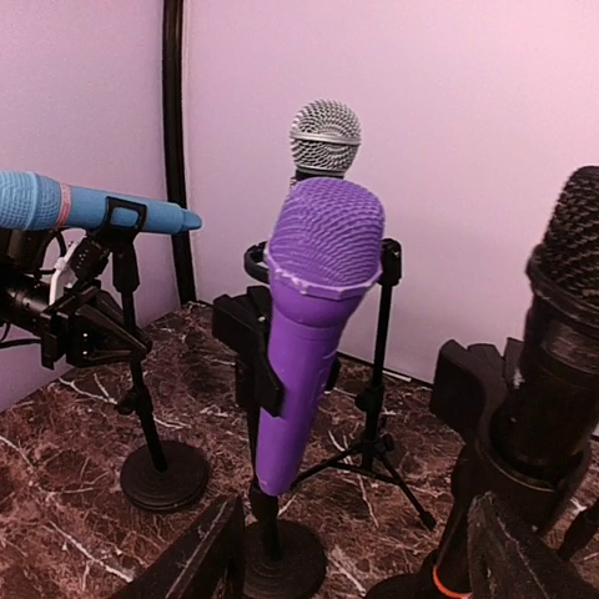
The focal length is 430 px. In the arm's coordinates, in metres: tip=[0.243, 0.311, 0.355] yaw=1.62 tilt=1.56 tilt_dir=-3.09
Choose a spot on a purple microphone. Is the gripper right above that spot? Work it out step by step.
Purple microphone: pixel (323, 248)
Spot straight below the gripper: below the image
Offset right in the image ≈ -0.015 m
Offset up in the image ≈ 0.088 m
Image right, in the arm's axes = (cos(yaw), sin(yaw)) = (cos(1.62), sin(1.62)) = (-0.049, 0.999)
Image up, in the arm's axes = (-sin(yaw), cos(yaw)) = (-0.999, -0.049)
Move = offset right × image right + offset up × image up = -0.015 × (-0.049, 0.999) + 0.088 × (-0.999, -0.049) = (-0.087, -0.019) m
New position = tip + move = (0.243, 0.311) + (-0.087, -0.019) = (0.156, 0.292) m
Length of the move = √((-0.087)² + (-0.019)²) = 0.089 m
Lined up (within 0.02 m)? 0.089 ≥ 0.02, so no
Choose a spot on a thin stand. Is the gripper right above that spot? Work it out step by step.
Thin stand: pixel (373, 446)
Spot straight below the gripper: below the image
Offset right in the image ≈ 0.038 m
Offset up in the image ≈ 0.293 m
Image right, in the arm's axes = (cos(yaw), sin(yaw)) = (cos(1.62), sin(1.62)) = (-0.049, 0.999)
Image up, in the arm's axes = (-sin(yaw), cos(yaw)) = (-0.999, -0.049)
Move = offset right × image right + offset up × image up = 0.038 × (-0.049, 0.999) + 0.293 × (-0.999, -0.049) = (-0.295, 0.024) m
New position = tip + move = (0.243, 0.311) + (-0.295, 0.024) = (-0.052, 0.335) m
Length of the move = √((-0.295)² + 0.024²) = 0.296 m
Lined up (within 0.02 m)? 0.296 ≥ 0.02, so no
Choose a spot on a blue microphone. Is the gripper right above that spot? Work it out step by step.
Blue microphone: pixel (19, 200)
Spot straight below the gripper: below the image
Offset right in the image ≈ -0.232 m
Offset up in the image ≈ 0.169 m
Image right, in the arm's axes = (cos(yaw), sin(yaw)) = (cos(1.62), sin(1.62)) = (-0.049, 0.999)
Image up, in the arm's axes = (-sin(yaw), cos(yaw)) = (-0.999, -0.049)
Move = offset right × image right + offset up × image up = -0.232 × (-0.049, 0.999) + 0.169 × (-0.999, -0.049) = (-0.157, -0.240) m
New position = tip + move = (0.243, 0.311) + (-0.157, -0.240) = (0.086, 0.071) m
Length of the move = √((-0.157)² + (-0.240)²) = 0.287 m
Lined up (within 0.02 m)? 0.287 ≥ 0.02, so no
